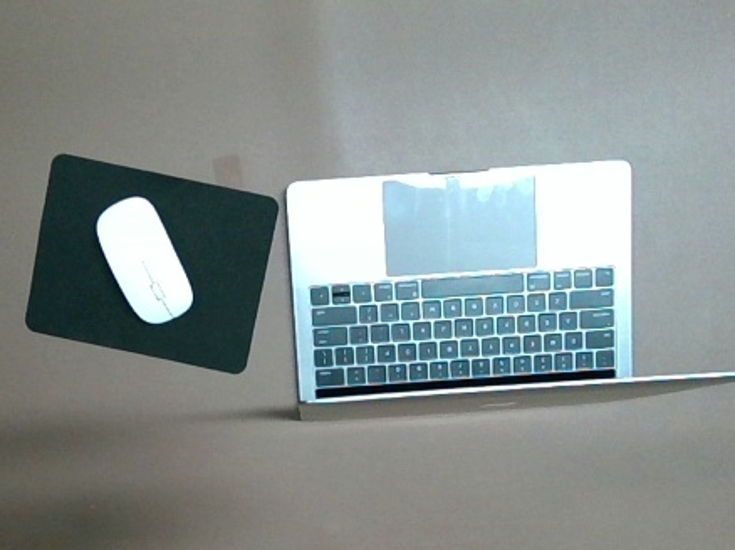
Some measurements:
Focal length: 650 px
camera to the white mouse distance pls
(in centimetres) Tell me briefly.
56.5 cm.
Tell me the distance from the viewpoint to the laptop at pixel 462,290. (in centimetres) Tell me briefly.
The camera is 57.8 cm from the laptop at pixel 462,290.
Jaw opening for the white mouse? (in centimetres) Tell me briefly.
It measures about 5.4 cm.
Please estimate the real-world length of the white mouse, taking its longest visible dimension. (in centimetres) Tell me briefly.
It measures roughly 11.1 cm.
